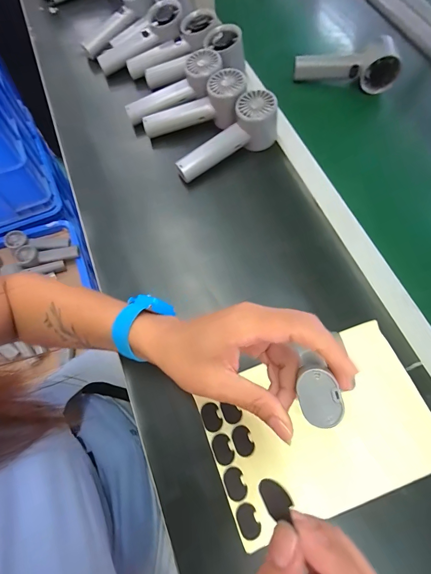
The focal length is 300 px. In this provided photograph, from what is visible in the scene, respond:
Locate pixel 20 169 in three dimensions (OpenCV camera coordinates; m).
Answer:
(-0.492, -0.297, 0.769)

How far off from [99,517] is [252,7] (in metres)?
1.078

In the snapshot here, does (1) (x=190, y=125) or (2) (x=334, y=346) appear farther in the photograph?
(1) (x=190, y=125)

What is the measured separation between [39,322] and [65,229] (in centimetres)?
70.1

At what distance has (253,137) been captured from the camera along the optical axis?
0.444 m

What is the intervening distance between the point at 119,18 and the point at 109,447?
2.252 feet

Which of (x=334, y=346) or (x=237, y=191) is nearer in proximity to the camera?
(x=334, y=346)

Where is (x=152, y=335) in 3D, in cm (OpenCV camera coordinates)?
(-4.9, 3.9, 24.0)

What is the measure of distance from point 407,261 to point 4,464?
865 millimetres

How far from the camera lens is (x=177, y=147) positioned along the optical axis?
1.571 feet

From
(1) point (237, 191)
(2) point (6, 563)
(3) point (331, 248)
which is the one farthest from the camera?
(1) point (237, 191)

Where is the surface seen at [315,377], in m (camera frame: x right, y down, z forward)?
(0.058, 0.053, 0.177)

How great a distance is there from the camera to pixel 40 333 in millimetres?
292

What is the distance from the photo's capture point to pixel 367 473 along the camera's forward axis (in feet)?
1.129

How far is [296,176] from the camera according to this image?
0.431 m

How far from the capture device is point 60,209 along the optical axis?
93.0cm

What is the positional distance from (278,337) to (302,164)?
33.2cm

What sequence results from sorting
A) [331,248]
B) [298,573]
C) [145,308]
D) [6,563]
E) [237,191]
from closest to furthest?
1. [298,573]
2. [6,563]
3. [145,308]
4. [331,248]
5. [237,191]

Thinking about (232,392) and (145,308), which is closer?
(232,392)

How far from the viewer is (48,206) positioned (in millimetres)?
909

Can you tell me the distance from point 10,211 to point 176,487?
2.876 ft

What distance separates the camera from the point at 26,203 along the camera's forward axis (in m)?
0.863

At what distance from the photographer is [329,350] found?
17.2 centimetres
